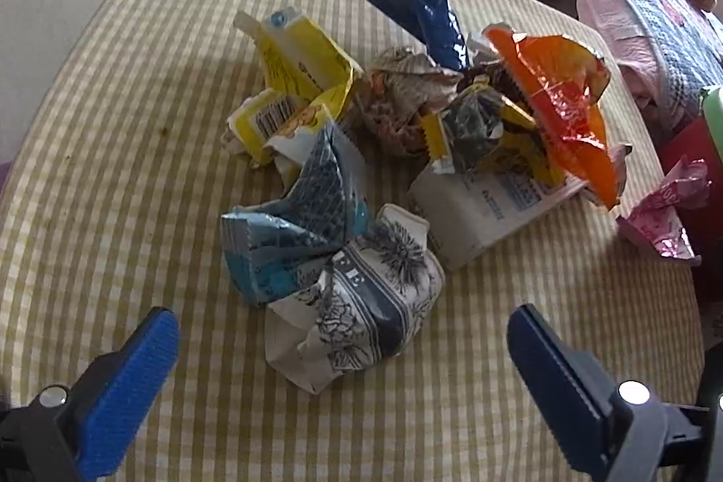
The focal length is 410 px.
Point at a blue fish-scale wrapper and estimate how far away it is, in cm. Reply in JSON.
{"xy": [295, 223], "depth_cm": 16.3}
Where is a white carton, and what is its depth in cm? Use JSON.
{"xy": [479, 210], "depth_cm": 19.0}
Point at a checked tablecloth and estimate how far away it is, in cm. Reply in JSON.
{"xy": [282, 473], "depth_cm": 14.6}
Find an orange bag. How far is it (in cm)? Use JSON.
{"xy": [558, 98], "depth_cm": 19.8}
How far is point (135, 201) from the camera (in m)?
0.185
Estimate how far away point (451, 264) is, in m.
0.207
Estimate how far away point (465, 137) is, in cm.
17.9
